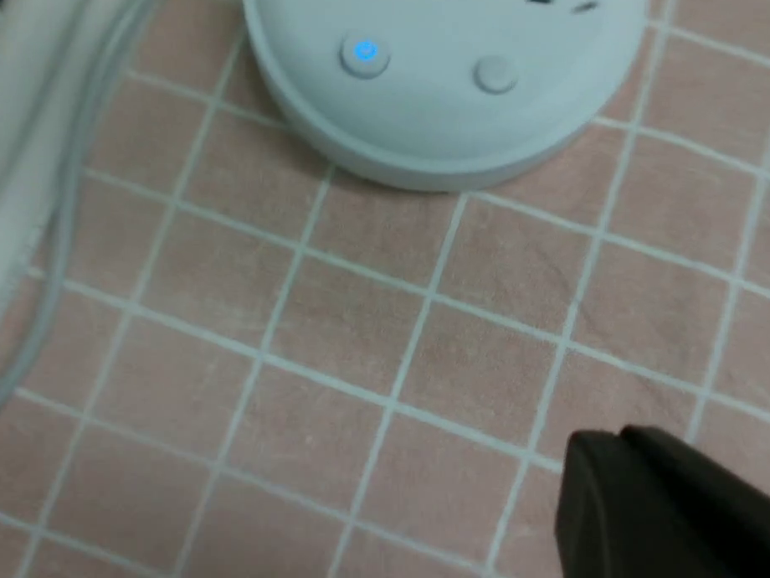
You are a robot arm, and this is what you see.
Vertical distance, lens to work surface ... 26.2 cm
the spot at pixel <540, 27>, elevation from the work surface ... 2.8 cm
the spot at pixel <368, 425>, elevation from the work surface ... 0.0 cm
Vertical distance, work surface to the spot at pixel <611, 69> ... 2.6 cm
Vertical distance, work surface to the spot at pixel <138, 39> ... 0.0 cm
